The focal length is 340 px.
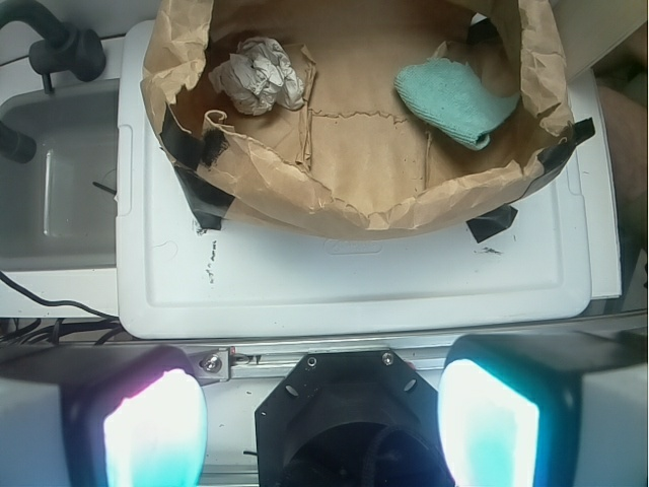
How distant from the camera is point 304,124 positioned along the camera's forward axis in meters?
0.29

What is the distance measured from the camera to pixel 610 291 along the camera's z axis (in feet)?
0.93

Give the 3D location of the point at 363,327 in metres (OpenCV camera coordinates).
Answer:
(0.048, 0.068, 0.289)

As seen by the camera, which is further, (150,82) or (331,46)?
(331,46)

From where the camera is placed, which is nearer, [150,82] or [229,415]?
[150,82]

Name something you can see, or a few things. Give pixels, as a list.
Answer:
- grey sink-like tub (56, 194)

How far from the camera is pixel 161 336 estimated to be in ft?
0.98

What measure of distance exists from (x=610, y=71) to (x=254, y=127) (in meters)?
0.35

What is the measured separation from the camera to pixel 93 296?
313mm

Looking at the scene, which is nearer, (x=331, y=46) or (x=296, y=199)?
(x=296, y=199)

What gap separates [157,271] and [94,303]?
0.253 ft

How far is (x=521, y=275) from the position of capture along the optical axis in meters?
0.29

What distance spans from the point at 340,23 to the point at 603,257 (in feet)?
1.06

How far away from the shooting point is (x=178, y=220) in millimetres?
304

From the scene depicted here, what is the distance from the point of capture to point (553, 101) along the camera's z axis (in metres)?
0.18

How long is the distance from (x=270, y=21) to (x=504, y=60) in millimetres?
205

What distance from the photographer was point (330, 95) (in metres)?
0.29

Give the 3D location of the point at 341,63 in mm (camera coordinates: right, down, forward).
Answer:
(30, -167, 296)
